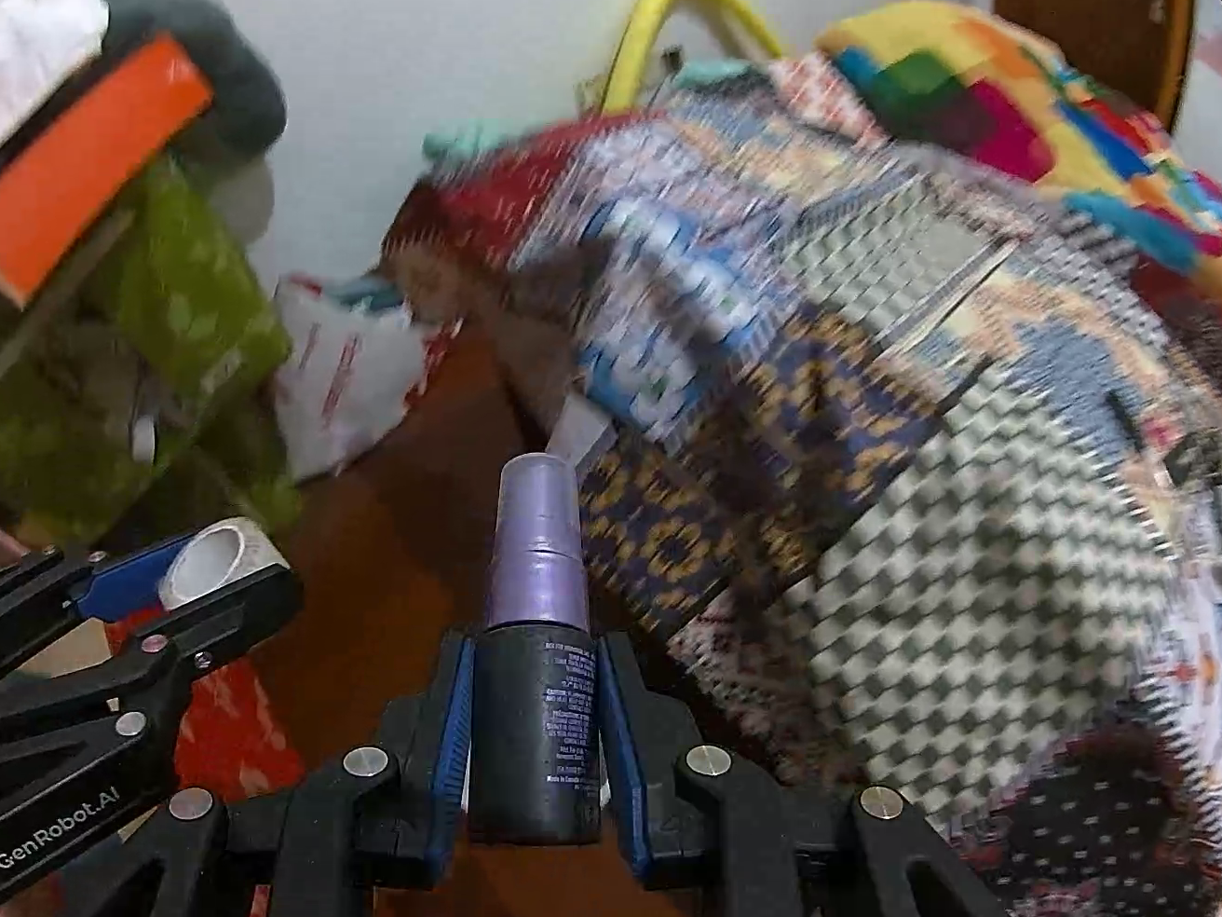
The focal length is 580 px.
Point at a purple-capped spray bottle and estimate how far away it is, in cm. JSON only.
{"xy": [535, 738], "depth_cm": 9.7}
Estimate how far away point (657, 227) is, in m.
0.30
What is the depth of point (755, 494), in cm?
32.9
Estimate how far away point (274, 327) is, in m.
0.58
